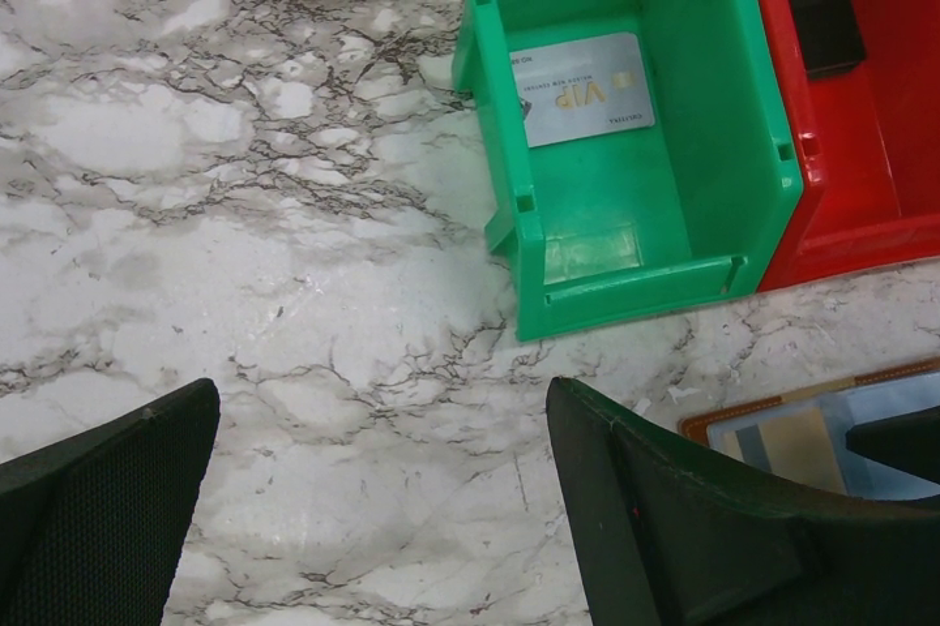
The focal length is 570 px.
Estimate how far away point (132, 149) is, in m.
0.307
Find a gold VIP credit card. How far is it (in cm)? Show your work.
Position in the image: (582, 90)
Edge pixels: (573, 40), (591, 134)
Size in the image = sqrt((591 - 573)**2 + (134 - 40)**2) = 96 px
Actual size ~ 5.3 cm
Depth = focal length * actual size / size in the image = 570 * 5.3 / 96 = 31.5 cm
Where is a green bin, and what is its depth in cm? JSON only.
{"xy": [637, 224], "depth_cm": 30.6}
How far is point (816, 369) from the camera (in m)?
0.307
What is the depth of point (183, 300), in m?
0.303
